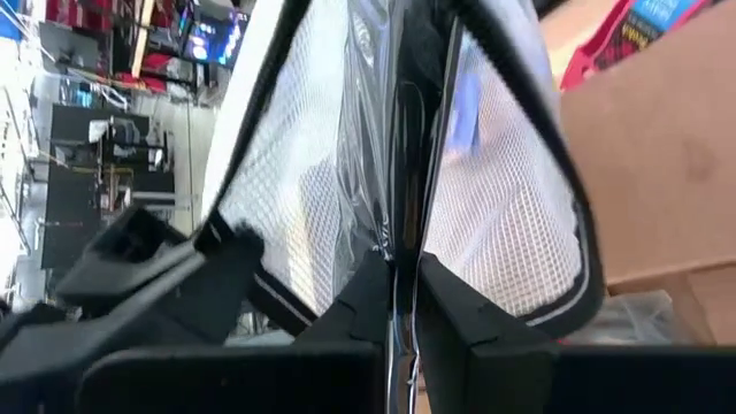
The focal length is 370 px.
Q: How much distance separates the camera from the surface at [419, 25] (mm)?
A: 86
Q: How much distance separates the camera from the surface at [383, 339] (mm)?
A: 61
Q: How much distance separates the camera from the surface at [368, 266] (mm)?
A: 94
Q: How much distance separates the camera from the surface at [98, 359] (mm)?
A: 114
